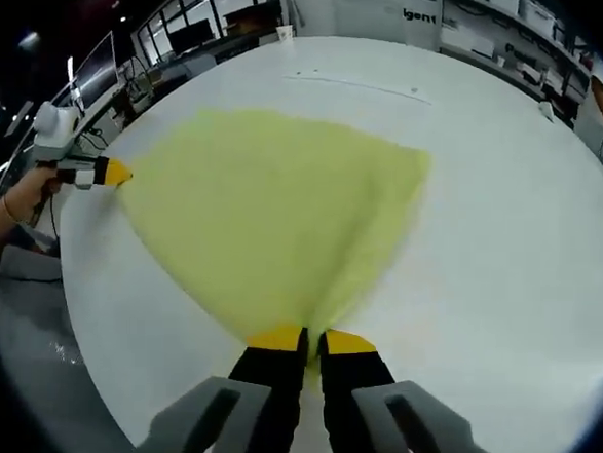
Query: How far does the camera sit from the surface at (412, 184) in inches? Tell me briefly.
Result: Close to 6.6in.
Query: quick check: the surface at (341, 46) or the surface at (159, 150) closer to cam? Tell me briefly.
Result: It looks like the surface at (159, 150) is nearer.
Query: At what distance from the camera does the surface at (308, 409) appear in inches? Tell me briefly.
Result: 3.8in.
